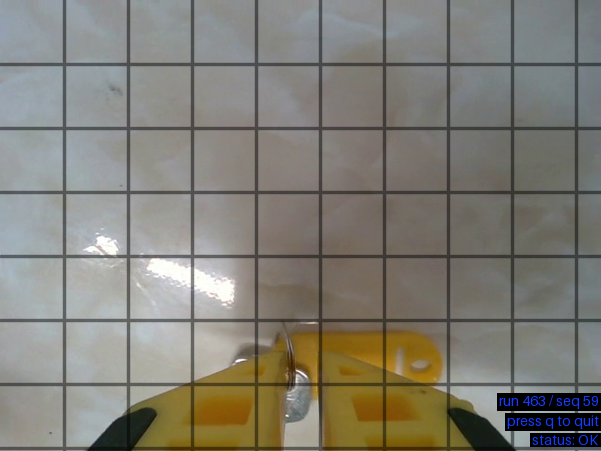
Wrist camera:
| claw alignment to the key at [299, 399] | left 0.1 cm / down 1.9 cm |
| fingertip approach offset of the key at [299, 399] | 0.7 cm |
